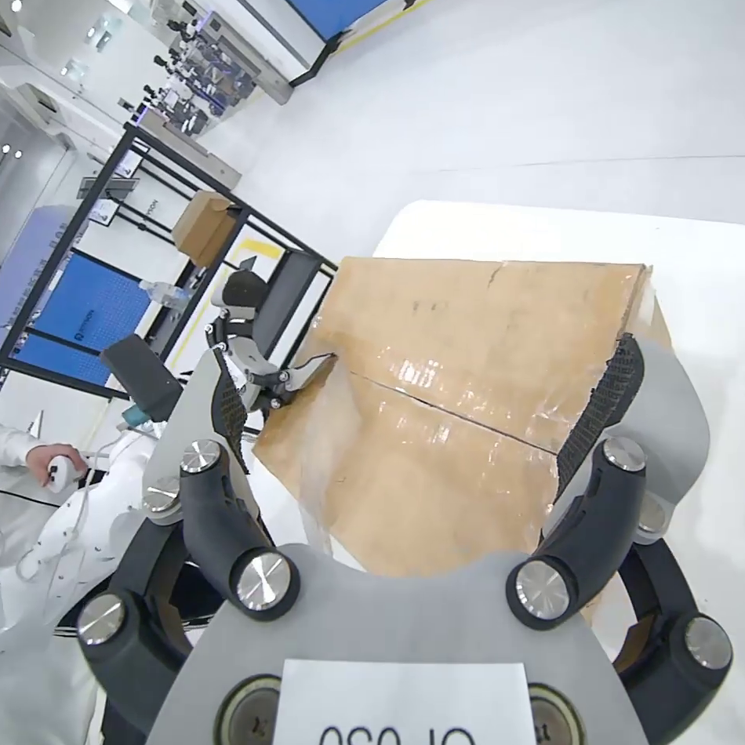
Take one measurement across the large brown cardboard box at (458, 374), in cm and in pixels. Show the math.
Real size ~ 24.7 cm
Edges: (346, 548), (530, 263)
Apparent size = sqrt((530 - 346)**2 + (548 - 263)**2) = 339 px
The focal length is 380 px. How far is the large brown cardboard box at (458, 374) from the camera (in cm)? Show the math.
Distance = focal length * real size / apparent size = 380 * 24.7 / 339 = 27.7 cm
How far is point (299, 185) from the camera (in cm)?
297.9
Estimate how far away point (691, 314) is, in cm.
32.8
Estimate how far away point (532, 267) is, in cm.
26.2
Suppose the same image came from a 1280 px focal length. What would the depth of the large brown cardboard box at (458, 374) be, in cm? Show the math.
Distance = focal length * real size / apparent size = 1280 * 24.7 / 339 = 93.3 cm
